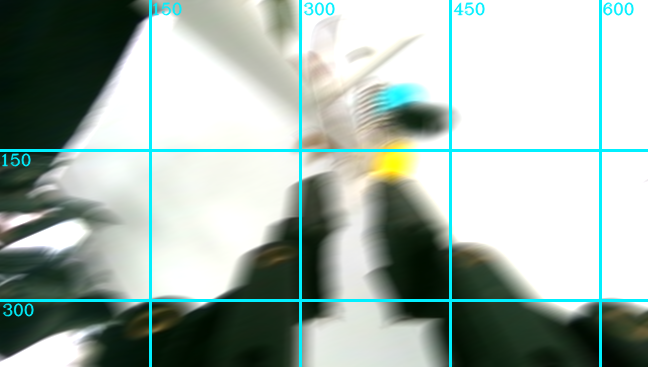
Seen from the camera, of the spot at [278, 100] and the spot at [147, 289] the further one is the spot at [147, 289].
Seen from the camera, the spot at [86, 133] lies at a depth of 41.6 cm.
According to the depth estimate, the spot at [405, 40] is 11.6 cm from the camera.
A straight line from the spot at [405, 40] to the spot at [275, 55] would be 4.6 cm long.
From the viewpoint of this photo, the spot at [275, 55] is 10.8 cm away.
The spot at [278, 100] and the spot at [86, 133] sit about 40.3 cm from each other.
